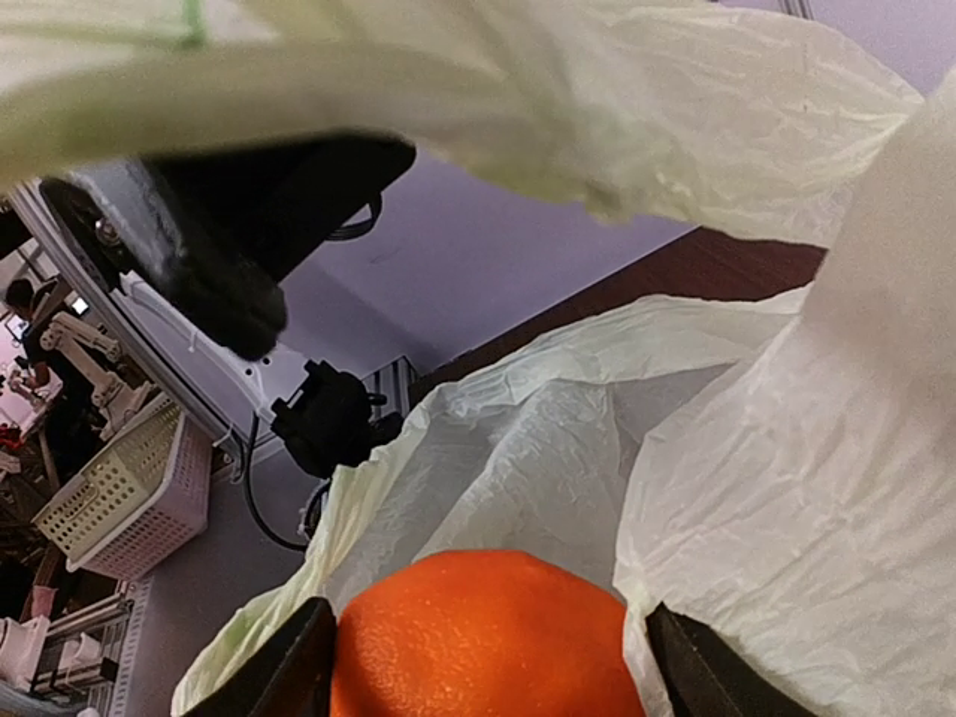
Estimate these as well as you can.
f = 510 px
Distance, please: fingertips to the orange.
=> Approx. 1.6 cm.
